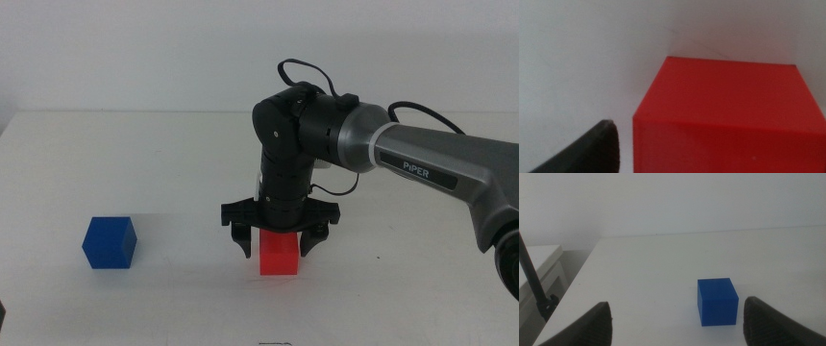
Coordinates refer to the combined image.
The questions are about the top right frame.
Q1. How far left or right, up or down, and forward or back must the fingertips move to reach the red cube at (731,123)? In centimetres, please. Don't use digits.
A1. right zero centimetres / up two centimetres / back two centimetres

